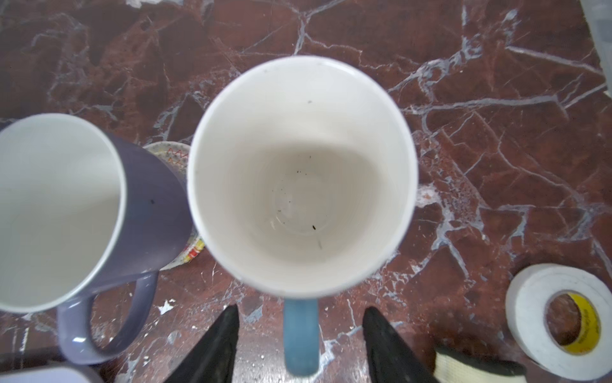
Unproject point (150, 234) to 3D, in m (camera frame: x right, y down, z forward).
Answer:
(-0.080, 0.021, 0.119)

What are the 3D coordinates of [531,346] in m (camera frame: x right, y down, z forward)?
(0.168, 0.103, 0.155)

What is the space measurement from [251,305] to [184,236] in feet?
0.251

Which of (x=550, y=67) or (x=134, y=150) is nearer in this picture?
(x=134, y=150)

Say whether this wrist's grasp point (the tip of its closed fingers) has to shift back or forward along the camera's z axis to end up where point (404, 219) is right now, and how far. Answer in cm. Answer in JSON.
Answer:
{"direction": "back", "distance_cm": 2.1}

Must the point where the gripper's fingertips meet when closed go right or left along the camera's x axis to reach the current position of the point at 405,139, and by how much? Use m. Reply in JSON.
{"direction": "right", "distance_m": 0.039}

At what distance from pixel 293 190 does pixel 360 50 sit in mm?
144

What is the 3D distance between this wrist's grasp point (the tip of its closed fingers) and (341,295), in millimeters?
96

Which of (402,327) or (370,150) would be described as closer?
(370,150)

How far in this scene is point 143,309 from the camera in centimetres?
14.8

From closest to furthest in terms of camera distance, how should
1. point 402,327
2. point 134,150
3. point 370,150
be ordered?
1. point 370,150
2. point 134,150
3. point 402,327

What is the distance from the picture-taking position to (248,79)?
84 millimetres

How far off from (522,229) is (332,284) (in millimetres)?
202

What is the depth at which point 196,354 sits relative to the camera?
0.067 meters

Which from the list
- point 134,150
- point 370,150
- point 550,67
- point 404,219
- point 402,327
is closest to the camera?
point 404,219

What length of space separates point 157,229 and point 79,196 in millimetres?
76

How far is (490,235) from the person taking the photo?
178 mm

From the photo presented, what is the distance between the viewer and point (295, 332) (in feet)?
0.265

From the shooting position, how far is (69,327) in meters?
0.106

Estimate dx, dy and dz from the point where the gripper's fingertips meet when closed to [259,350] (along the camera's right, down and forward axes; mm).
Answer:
(-30, 69, 81)

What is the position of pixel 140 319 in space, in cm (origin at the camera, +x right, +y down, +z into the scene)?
(-10.5, 7.9, 14.4)

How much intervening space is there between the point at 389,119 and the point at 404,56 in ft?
0.554

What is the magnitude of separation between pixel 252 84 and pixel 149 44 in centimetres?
21.4

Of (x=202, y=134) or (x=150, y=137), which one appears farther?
(x=150, y=137)

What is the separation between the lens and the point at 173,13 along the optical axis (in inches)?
8.80

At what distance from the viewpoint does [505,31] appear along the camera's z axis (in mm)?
202

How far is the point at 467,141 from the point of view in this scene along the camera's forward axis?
0.622 feet
